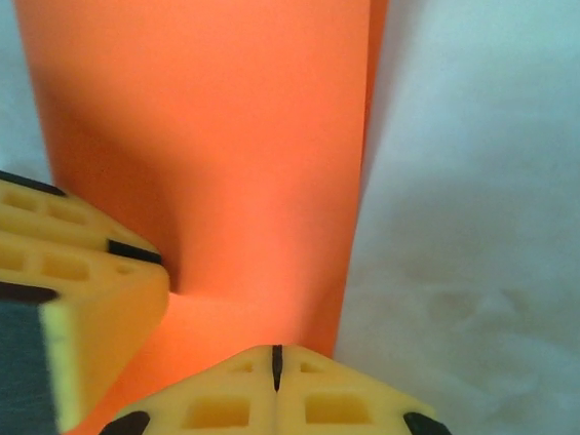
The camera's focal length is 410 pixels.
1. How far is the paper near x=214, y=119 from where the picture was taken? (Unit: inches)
3.9 in
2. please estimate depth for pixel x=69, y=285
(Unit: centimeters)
8.2 cm
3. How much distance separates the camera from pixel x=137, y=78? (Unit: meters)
0.108 m
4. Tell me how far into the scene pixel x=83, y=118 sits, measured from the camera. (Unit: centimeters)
12.1 cm
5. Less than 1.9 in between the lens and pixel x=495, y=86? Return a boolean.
False
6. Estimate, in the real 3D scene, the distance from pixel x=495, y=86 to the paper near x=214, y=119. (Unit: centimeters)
6.1 cm
